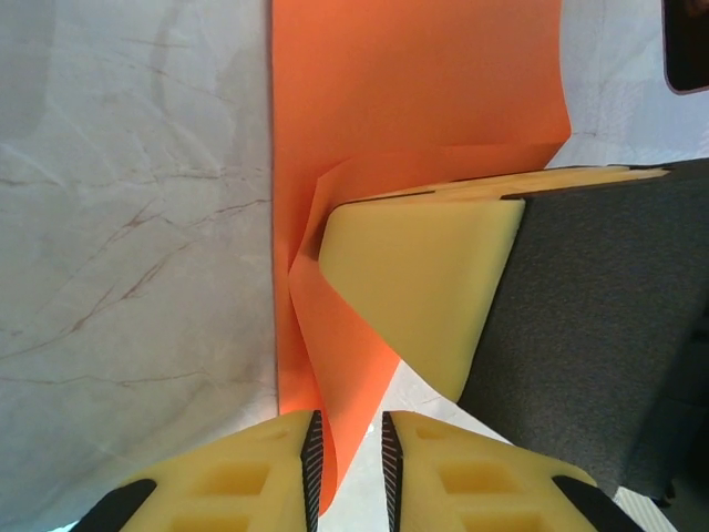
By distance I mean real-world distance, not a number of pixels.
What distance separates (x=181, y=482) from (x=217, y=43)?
0.066 m

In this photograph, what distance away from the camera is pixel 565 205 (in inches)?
2.47

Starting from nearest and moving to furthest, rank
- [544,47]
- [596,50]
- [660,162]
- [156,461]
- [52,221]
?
[52,221] < [156,461] < [544,47] < [596,50] < [660,162]

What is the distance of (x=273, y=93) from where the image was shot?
0.076 m

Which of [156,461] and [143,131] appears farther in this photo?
[156,461]

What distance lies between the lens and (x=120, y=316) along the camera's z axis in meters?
0.071

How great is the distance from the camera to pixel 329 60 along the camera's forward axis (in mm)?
82

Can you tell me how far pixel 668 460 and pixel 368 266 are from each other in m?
0.063

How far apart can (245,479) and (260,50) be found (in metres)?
0.070

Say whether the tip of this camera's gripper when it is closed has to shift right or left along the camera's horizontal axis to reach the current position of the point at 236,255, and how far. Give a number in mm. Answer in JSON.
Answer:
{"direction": "left", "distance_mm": 22}

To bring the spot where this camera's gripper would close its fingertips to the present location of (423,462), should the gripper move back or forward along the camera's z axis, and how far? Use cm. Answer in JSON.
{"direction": "back", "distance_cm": 2.6}

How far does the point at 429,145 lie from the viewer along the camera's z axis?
4.26 inches

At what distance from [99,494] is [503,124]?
133 millimetres

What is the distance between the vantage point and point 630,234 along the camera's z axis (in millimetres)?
63

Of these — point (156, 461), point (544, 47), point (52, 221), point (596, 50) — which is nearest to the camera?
point (52, 221)

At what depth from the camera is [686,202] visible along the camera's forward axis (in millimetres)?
62

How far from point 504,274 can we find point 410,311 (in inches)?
0.68

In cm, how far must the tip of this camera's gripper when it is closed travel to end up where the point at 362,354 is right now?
2.7

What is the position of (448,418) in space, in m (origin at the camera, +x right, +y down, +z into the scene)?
(0.039, 0.058, 0.167)

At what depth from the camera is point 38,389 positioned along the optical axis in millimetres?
67

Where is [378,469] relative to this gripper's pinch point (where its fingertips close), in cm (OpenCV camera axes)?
(0.9, 3.2, 5.2)

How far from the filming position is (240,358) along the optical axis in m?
0.091

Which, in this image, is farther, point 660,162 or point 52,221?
point 660,162

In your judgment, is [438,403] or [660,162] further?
[660,162]

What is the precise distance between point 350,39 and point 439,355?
0.061 metres

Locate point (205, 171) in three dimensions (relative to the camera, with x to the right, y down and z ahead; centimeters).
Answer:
(-2.4, -1.6, 7.3)

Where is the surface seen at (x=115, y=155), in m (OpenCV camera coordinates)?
(-0.034, -0.016, 0.063)
